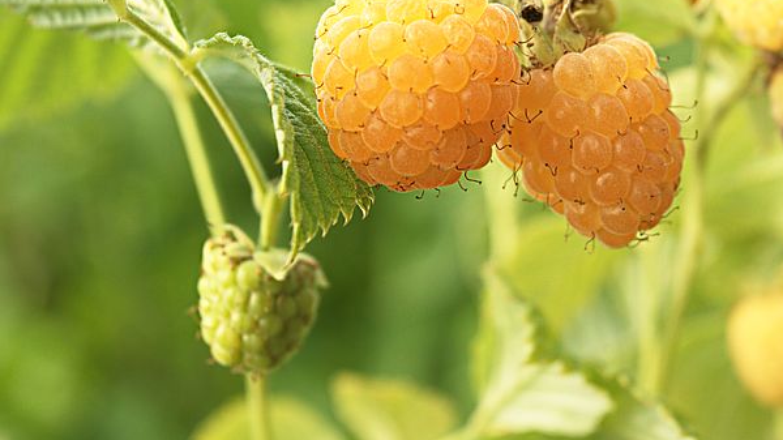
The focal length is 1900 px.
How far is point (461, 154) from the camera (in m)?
0.169
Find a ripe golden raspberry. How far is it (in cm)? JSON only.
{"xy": [415, 76], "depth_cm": 16.7}
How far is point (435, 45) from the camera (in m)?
0.168
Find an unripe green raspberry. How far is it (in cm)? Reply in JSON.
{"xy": [253, 304], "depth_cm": 18.5}
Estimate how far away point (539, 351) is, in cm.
21.3
